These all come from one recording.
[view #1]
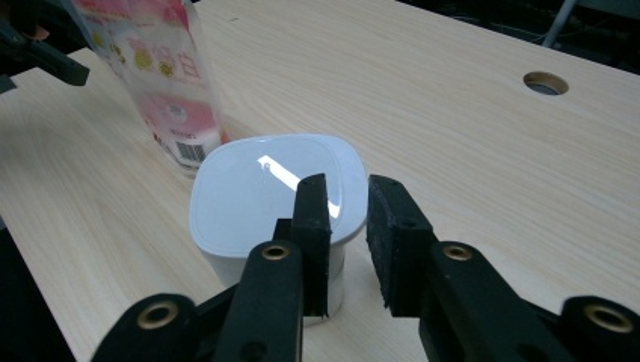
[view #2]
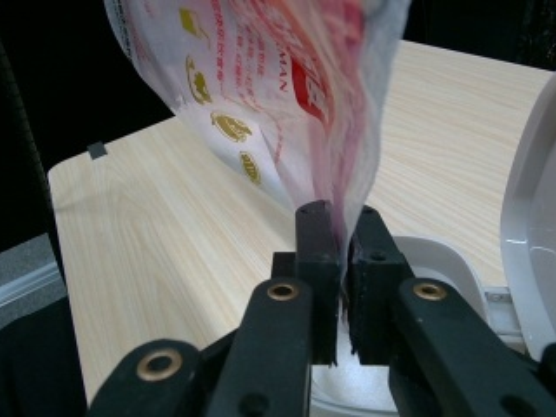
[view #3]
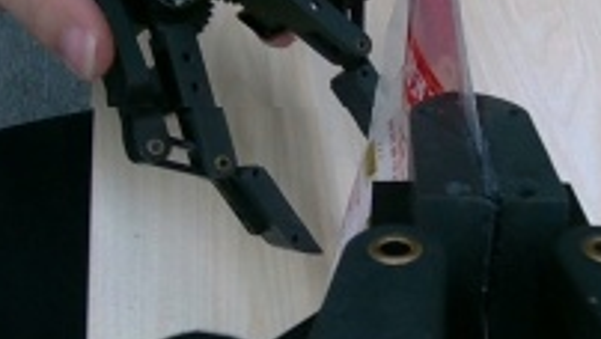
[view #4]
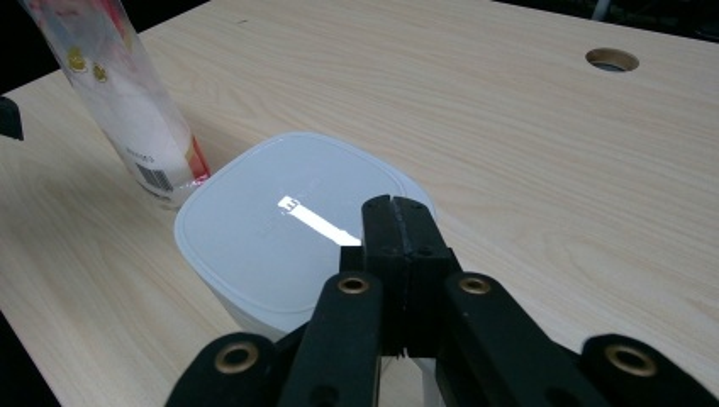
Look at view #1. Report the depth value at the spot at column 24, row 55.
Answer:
0.261 meters, roughly.
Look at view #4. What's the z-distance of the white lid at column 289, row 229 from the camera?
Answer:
Around 0.103 meters.
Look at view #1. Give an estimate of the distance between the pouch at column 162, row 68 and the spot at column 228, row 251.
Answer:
I get 0.151 meters.
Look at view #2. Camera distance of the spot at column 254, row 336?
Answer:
Depth: 0.060 meters.
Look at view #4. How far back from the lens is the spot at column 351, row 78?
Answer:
I'd say 0.393 meters.
